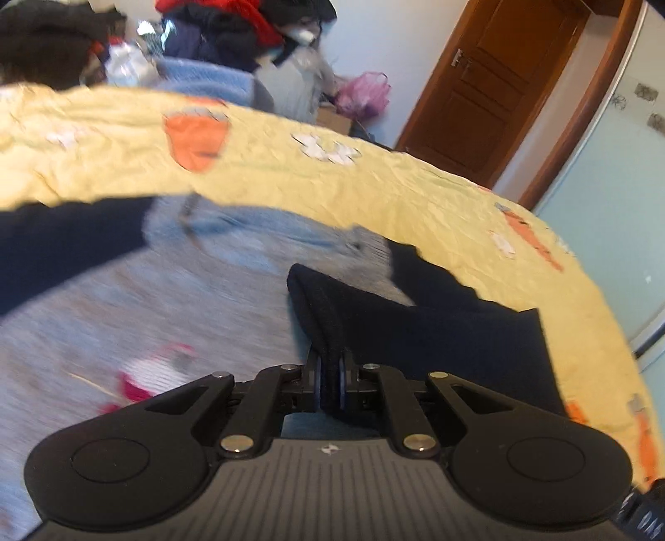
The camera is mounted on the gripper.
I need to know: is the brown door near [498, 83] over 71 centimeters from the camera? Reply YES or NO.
YES
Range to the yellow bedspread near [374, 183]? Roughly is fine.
approx. 39 centimeters
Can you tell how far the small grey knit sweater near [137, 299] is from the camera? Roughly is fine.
approx. 16 centimeters
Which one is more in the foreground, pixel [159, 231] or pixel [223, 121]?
pixel [159, 231]
